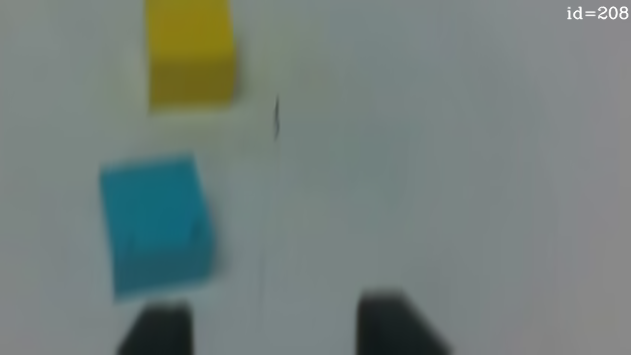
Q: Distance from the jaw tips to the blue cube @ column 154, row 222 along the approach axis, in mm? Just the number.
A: 221
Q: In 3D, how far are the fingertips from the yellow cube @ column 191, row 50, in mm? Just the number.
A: 307
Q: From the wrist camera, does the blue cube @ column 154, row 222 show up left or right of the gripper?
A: left
